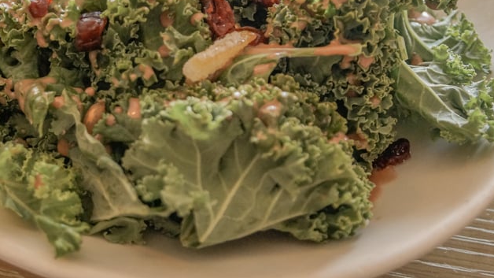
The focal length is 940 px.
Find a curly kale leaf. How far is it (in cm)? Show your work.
Pixel: (248, 168)
Edges: (130, 146), (369, 189)
Apparent span = √((369 - 130)² + (189 - 146)²) = 243 px
Actual span ≈ 7.3 cm
Depth = focal length × actual span / apparent span = 940 × 7.3 / 243 = 28.2 cm
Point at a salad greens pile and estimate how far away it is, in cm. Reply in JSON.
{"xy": [133, 33], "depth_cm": 32.0}
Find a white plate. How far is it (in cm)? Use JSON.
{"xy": [241, 262], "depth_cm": 28.1}
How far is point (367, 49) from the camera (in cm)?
31.5
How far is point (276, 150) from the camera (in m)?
0.280
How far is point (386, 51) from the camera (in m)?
0.322
